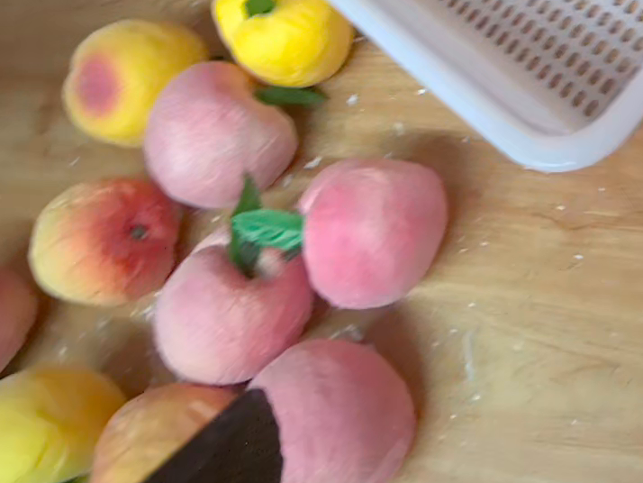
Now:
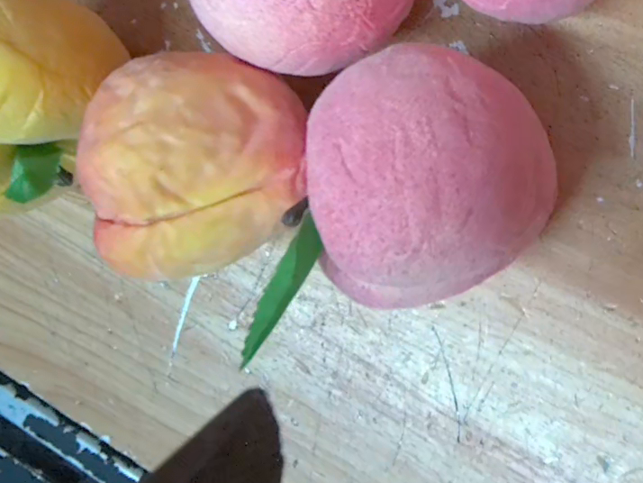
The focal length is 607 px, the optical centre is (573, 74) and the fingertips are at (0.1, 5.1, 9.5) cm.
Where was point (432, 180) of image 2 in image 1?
[306, 434]
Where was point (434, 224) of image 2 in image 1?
[311, 464]
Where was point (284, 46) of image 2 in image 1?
[221, 367]
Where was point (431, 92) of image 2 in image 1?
[305, 376]
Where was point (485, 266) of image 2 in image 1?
out of view
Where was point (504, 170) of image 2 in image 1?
[358, 416]
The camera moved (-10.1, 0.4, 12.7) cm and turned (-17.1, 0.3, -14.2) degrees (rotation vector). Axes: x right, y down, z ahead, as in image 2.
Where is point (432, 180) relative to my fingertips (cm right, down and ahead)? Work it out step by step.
Same point in image 1: (306, 434)
Lens distortion: small
With the camera's turn undone = (306, 434) rotated by (17.1, -0.3, 14.2) degrees = (278, 157)
Parallax in x = 278 - 432 = -154 px
Pixels from centre = 278 - 573 = -295 px
Depth = (focal length * move right - pixels from centre * move ahead) / parallax = (607 * (-10.1) - (-295) * 12.7) / (-154) = (-6130.7 - (-3746.5)) / (-154) = -2384.2 / (-154) = 15.5 cm
Right of the camera ~ -3.6 cm
Down from the camera ~ 2.5 cm
Offset = (right, down, depth) - fingertips = (-3.6, 2.5, 15.5) - (0.1, 5.1, 9.5) = (-3.7, -2.6, 6.0) cm
Between the fingers? no
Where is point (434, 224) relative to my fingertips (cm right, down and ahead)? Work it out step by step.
Same point in image 1: (311, 464)
Lens distortion: small
With the camera's turn undone = (311, 464) rotated by (17.1, -0.3, 14.2) degrees = (280, 181)
Parallax in x = 280 - 434 = -154 px
Pixels from centre = 280 - 573 = -293 px
Depth = (focal length * move right - pixels from centre * move ahead) / parallax = (607 * (-10.1) - (-293) * 12.7) / (-154) = (-6130.7 - (-3721.1)) / (-154) = -2409.6 / (-154) = 15.6 cm
Right of the camera ~ -3.6 cm
Down from the camera ~ 3.6 cm
Offset = (right, down, depth) - fingertips = (-3.6, 3.6, 15.6) - (0.1, 5.1, 9.5) = (-3.7, -1.5, 6.1) cm
Between the fingers? no
